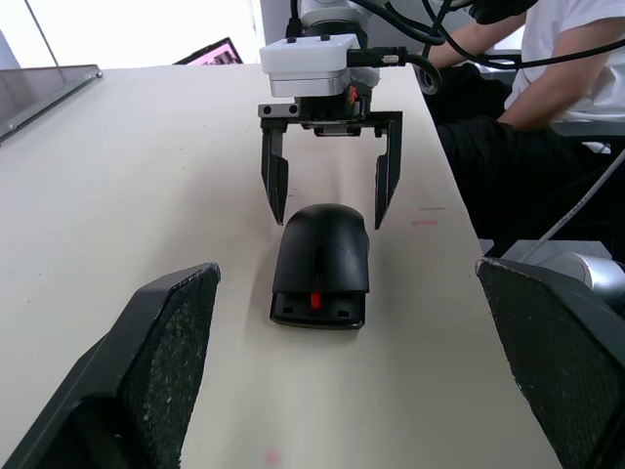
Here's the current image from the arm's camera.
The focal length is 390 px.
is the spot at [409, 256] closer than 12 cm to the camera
no
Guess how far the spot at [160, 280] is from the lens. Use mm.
84 mm
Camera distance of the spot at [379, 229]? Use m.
0.303 m
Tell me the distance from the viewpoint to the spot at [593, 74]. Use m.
0.793 m
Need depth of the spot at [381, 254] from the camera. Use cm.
28.1 cm
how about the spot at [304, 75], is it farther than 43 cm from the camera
no
